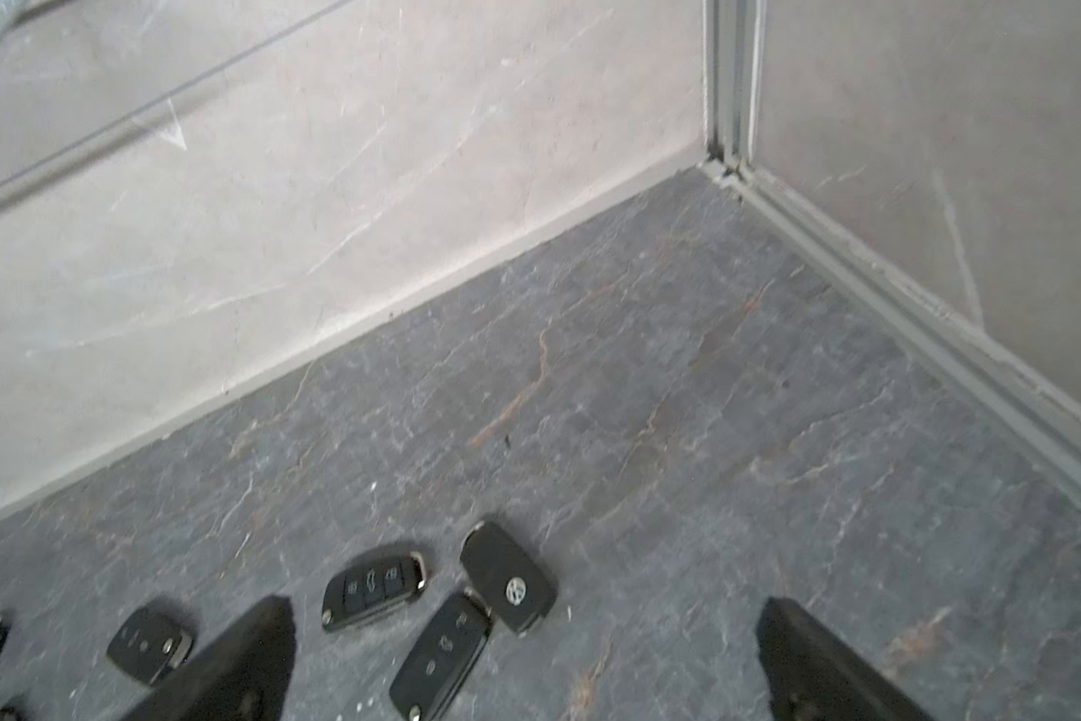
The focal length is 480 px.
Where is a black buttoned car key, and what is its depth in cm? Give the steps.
Location: (385, 582)
Endpoints: (323, 607), (424, 565)
Span in the image = √((424 − 323)² + (607 − 565)²) = 109 px
True span ≈ 6.7 cm
Depth = focal length × true span / span in the image = 480 × 6.7 / 109 = 29.5 cm
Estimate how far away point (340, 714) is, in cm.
28.5
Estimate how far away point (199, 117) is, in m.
0.358
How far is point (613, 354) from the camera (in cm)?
37.3
